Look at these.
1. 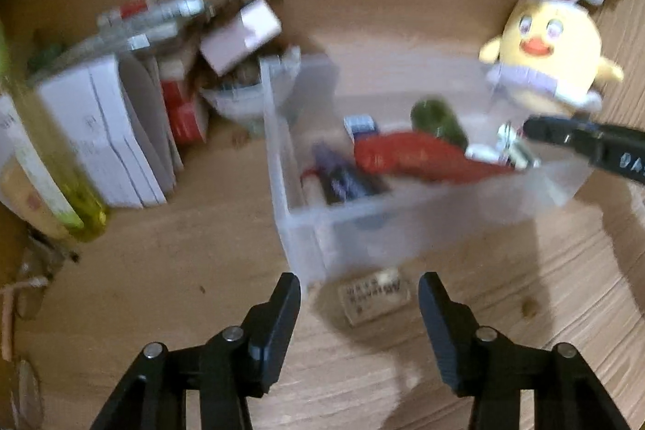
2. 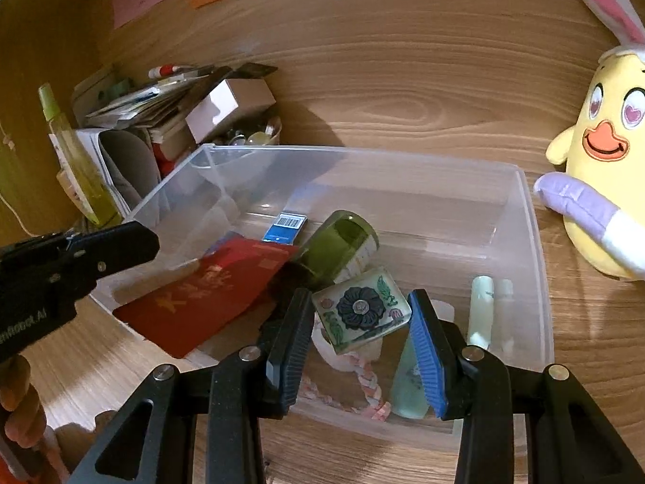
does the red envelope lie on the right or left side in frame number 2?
left
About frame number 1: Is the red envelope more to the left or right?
right
